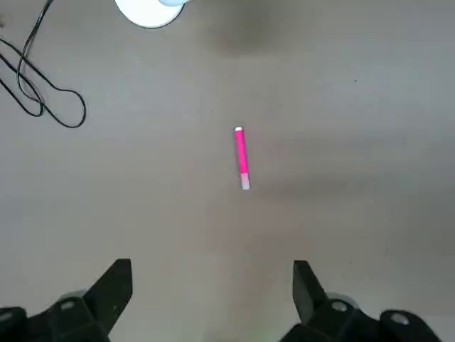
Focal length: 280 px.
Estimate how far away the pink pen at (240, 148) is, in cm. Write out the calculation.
True span ~ 13.6 cm
Endpoints: (238, 126), (246, 189)
Span in the image = sqrt((246 - 238)**2 + (189 - 126)**2) = 64 px
Depth = focal length * true span / span in the image = 280 * 13.6 / 64 = 59.5 cm
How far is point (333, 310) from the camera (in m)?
0.093
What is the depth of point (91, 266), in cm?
64.0
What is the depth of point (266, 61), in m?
0.553
